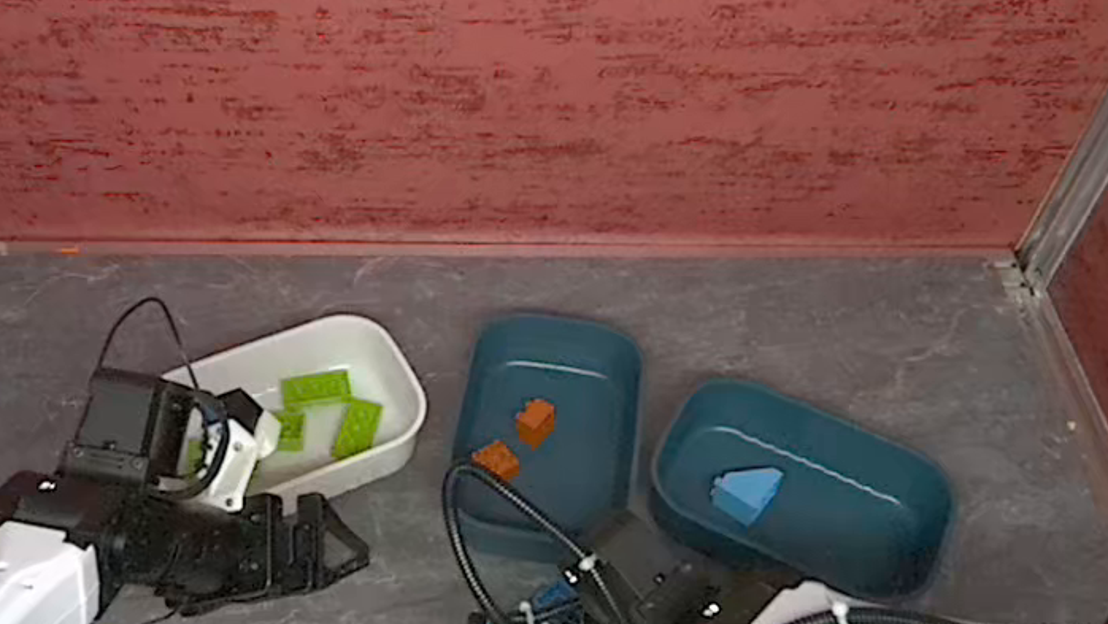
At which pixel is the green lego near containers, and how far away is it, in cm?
(310, 389), 112.4 cm
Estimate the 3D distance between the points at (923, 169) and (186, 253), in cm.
79.1
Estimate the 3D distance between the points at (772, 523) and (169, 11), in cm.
71.9
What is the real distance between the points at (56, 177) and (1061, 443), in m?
1.044
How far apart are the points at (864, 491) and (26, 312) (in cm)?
84.7
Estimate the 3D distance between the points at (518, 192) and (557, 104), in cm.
12.4
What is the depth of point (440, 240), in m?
1.284
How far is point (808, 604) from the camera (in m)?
0.631
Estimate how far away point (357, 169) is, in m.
1.199
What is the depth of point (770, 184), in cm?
121.8
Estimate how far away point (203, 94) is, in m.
1.125
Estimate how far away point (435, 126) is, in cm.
115.4
